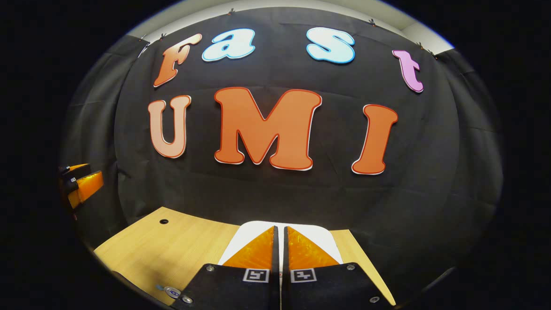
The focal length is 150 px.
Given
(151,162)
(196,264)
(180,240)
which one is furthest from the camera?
(151,162)

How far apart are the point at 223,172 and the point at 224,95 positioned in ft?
1.055

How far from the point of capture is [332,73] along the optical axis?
407mm

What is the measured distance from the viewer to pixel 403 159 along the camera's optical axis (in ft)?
1.484

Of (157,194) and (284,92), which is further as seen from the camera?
(157,194)

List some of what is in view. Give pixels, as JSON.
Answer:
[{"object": "bin", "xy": [327, 239]}, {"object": "small round disc", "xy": [171, 290]}]

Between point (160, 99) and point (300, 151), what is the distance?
0.655 metres

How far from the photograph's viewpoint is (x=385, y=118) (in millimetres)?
420

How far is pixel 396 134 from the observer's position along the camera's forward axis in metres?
0.431

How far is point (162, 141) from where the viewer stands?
53.5cm

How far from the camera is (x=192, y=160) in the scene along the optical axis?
0.545 m

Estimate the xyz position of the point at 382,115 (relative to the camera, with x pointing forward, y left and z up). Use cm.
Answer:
(42.0, -37.7, 16.5)

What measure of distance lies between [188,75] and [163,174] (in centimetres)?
53.3

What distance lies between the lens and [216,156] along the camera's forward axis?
526 millimetres

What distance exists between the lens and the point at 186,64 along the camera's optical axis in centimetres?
43.3

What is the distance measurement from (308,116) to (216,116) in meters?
0.309

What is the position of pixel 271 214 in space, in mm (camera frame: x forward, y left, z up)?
(591, 19, -283)

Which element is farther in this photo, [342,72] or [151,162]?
[151,162]
